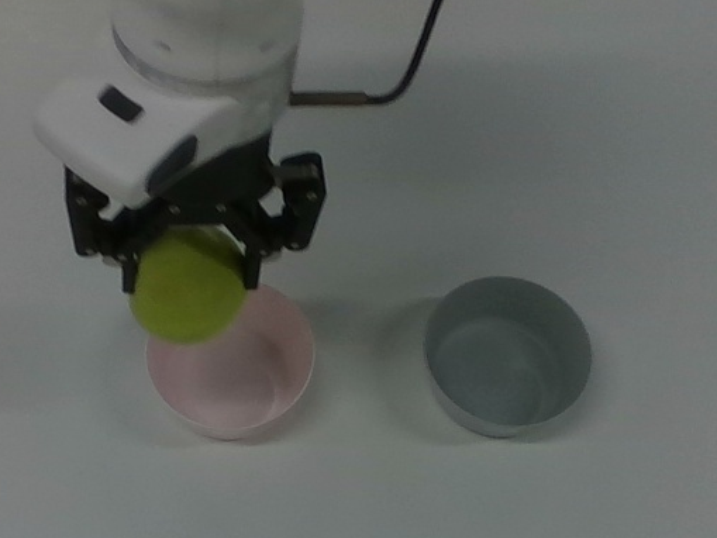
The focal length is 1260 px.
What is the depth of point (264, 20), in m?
0.53
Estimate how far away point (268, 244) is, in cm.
72.3
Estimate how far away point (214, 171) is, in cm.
61.9
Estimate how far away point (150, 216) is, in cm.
68.6
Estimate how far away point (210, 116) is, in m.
0.56
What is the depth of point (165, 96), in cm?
55.9
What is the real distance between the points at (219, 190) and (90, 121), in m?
0.09
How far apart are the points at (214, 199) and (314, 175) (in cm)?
7.5
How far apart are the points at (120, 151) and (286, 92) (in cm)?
9.0
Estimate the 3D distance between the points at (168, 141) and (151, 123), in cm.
1.1
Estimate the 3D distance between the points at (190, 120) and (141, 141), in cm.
2.4
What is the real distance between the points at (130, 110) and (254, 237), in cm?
16.0
